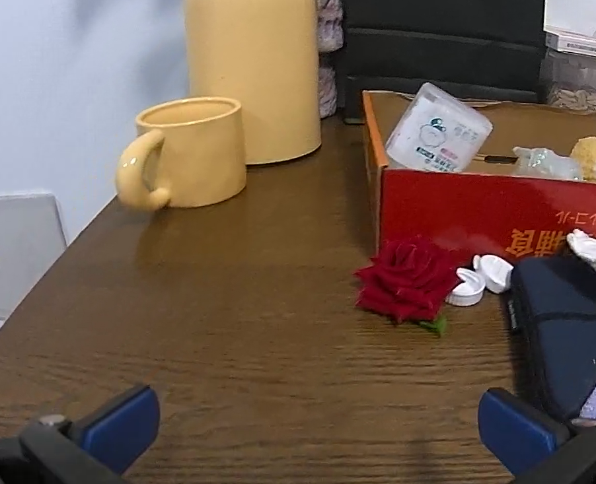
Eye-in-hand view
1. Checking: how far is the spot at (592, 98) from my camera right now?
around 55.9 cm
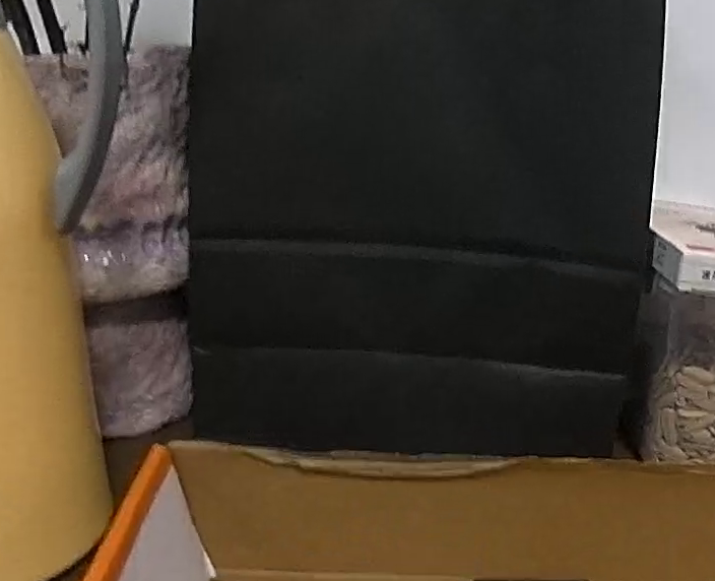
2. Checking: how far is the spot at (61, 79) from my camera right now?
around 38.2 cm
